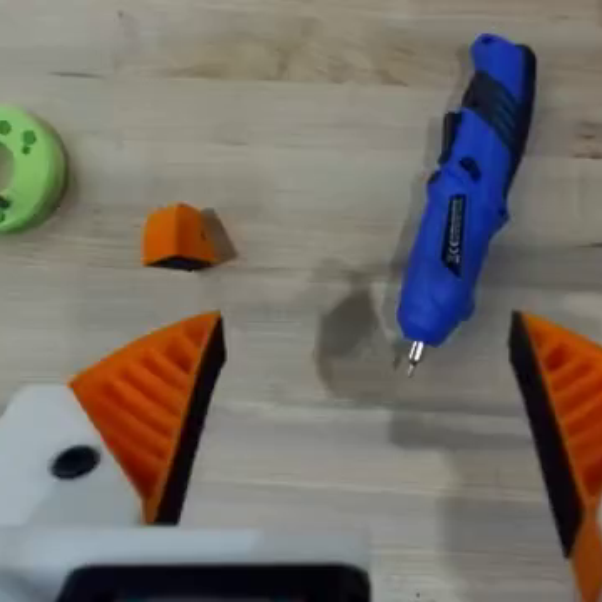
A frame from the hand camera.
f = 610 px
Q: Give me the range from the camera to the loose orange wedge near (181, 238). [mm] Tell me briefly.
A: About 363 mm from the camera.
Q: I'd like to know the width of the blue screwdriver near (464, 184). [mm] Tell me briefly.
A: I'd put it at 53 mm.
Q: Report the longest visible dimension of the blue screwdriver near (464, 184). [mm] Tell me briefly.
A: Around 201 mm, longest side.
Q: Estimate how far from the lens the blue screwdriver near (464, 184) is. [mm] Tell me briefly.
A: Around 386 mm.
